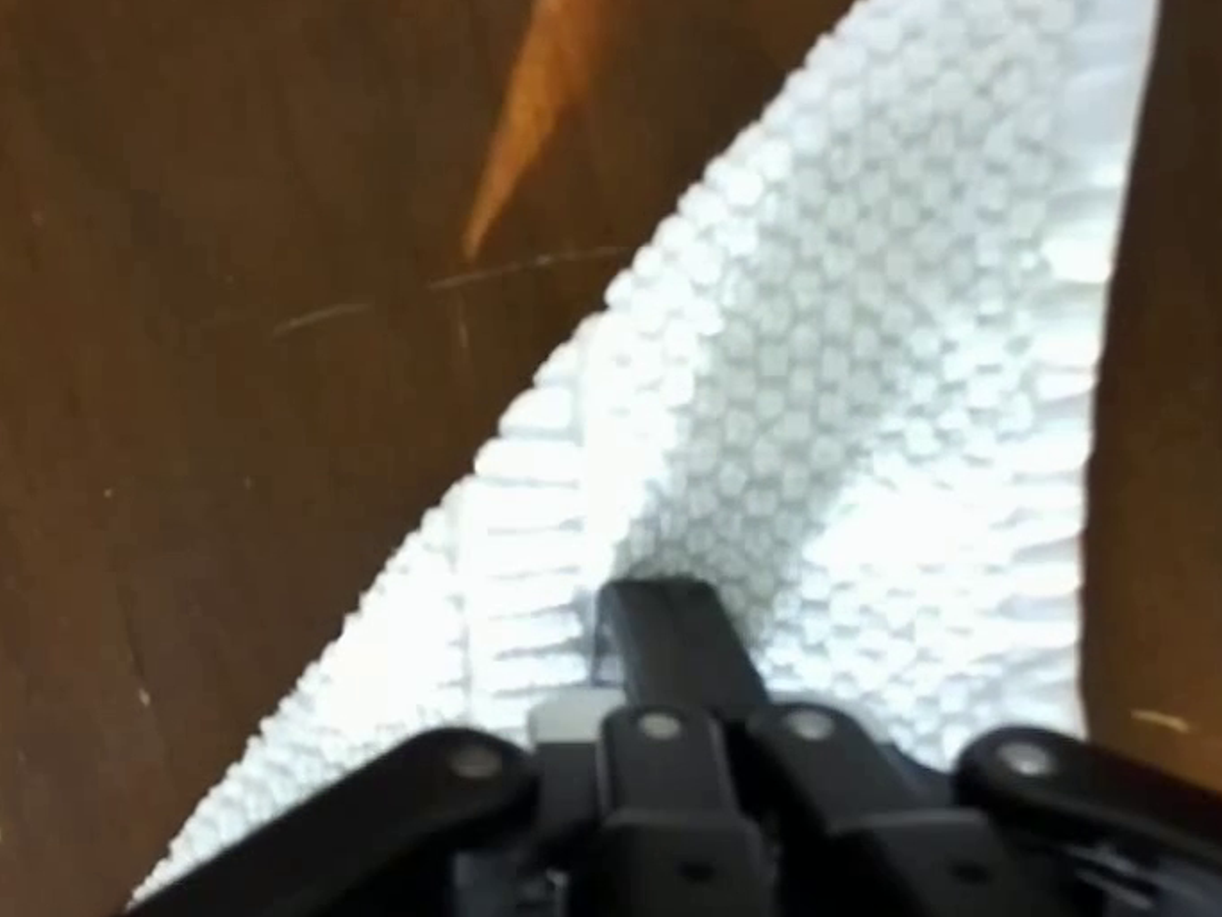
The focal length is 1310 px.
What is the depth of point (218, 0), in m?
0.172
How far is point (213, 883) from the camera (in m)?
0.103
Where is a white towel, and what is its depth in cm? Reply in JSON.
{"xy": [801, 431], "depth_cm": 15.9}
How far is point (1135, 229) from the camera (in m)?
0.159
